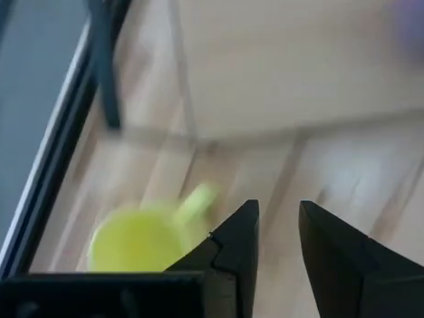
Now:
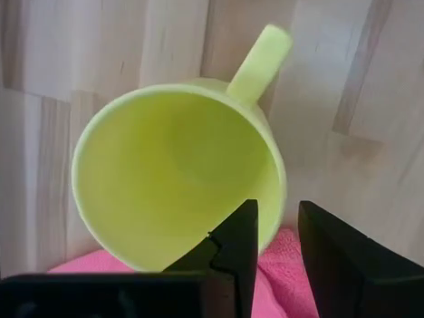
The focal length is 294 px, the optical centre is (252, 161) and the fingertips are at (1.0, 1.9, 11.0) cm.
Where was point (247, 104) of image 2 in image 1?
[183, 225]
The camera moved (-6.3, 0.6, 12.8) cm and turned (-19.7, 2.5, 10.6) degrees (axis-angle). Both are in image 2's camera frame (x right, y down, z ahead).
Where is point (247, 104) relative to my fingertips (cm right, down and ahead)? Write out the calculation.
Match in image 1: (183, 225)
Lens distortion: small
With the camera's turn undone = (183, 225) rotated by (19.7, -2.5, -10.6) degrees = (174, 136)
Parallax in x = 174 − 247 = -73 px
Pixels from centre = 174 − 252 = -78 px
Depth = (focal length × move right − pixels from centre × move ahead) ÷ parallax = (294 × (-6.3) − (-78) × 12.8) ÷ (-73) = (-1852.2 − (-998.4)) ÷ (-73) = -853.8 ÷ (-73) = 11.7 cm
Right of the camera = (x − centre x) × depth ÷ focal length = (247 − 252) × 11.7 ÷ 294 = -0.2 cm
Down from the camera = (y − centre y) × depth ÷ focal length = (104 − 161) × 11.7 ÷ 294 = -2.3 cm
From the fingertips = (right, down, depth) − fingertips = (-0.2, -2.3, 11.7) − (1.0, 1.9, 11.0) = (-1.2, -4.2, 0.7) cm
Would the fingertips close on that exact spot? no
